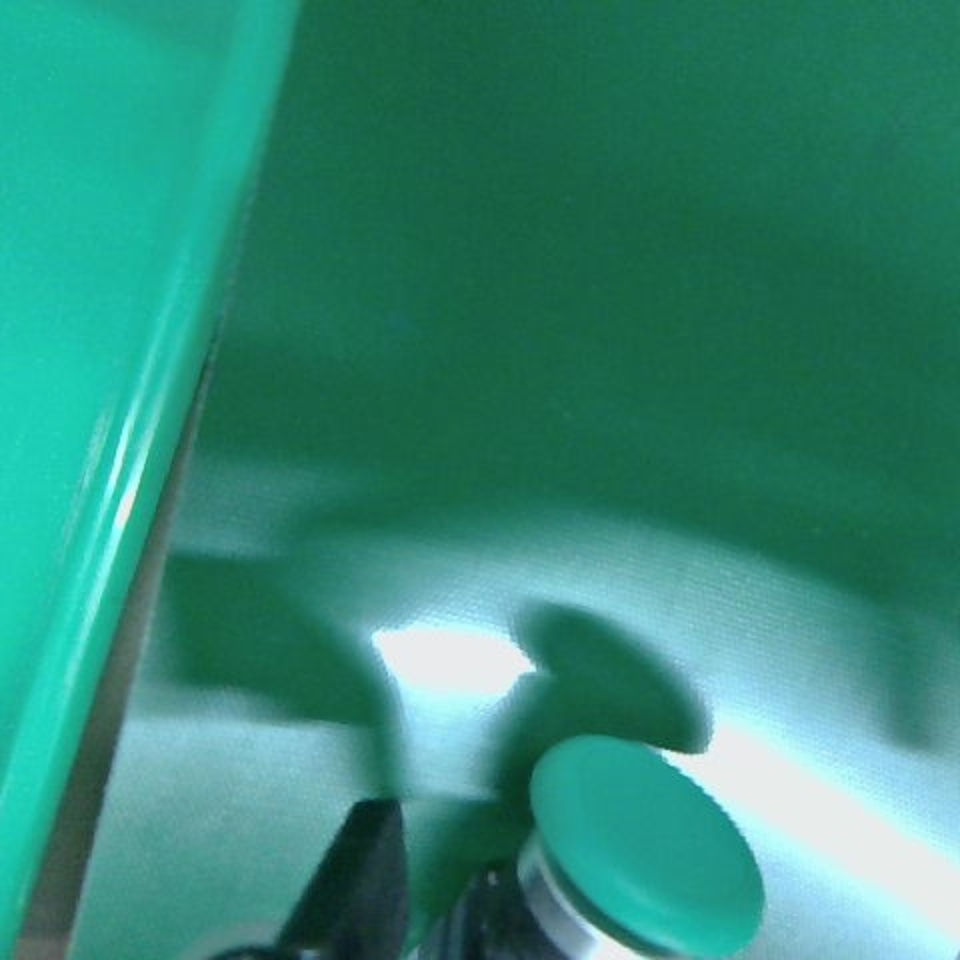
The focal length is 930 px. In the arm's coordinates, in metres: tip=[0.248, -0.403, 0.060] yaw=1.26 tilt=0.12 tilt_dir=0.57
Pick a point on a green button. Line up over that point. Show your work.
Green button: pixel (633, 831)
Spot straight below the gripper: (680, 815)
Offset right in the picture ~ -0.010 m
Offset up in the picture ~ 0.011 m
Picture right, in the arm's axes = (cos(yaw), sin(yaw)) = (cos(1.26), sin(1.26)) = (0.306, 0.952)
Picture up, in the arm's axes = (-sin(yaw), cos(yaw)) = (-0.952, 0.306)
Move = offset right * picture right + offset up * picture up = -0.010 * (0.306, 0.952) + 0.011 * (-0.952, 0.306) = (-0.014, -0.006) m
Goal = tip + move = (0.248, -0.403) + (-0.014, -0.006) = (0.234, -0.409) m
Length of the move = sqrt((-0.014)**2 + (-0.006)**2) = 0.015 m
Already lined up (within 0.02 m)? 0.015 < 0.02, so yes
